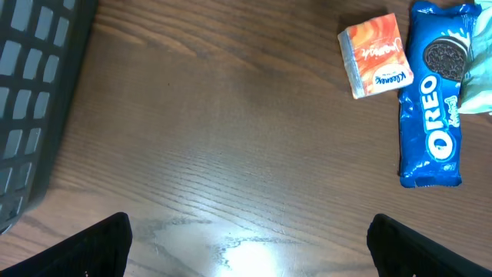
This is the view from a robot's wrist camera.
Question: Looking through the gripper camera, what's the vertical distance between the gripper's aim line and the blue packet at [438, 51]? Roughly is fine. Say it as you would aloud.
Answer: up by forty-three millimetres

Question: Work out how far the blue packet is from the camera's viewpoint. Roughly is fine. Say it as you would aloud.
Answer: two hundred forty-three millimetres

Question: Left/right offset of the blue packet with respect to the end effector? Roughly is fine. Say it as you would aloud.
Answer: right by one hundred eighty-seven millimetres

